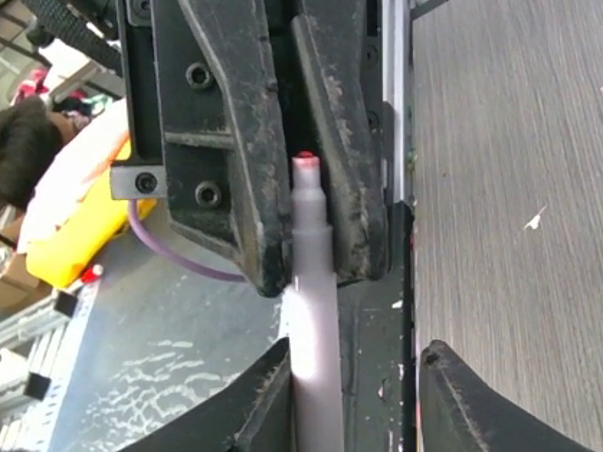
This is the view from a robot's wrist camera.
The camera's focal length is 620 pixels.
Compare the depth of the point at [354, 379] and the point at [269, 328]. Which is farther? the point at [269, 328]
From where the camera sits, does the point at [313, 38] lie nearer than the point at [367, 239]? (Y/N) N
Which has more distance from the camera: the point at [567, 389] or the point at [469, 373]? the point at [567, 389]
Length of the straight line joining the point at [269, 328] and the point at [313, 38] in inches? about 17.5 inches
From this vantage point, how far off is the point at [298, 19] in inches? about 5.3 inches
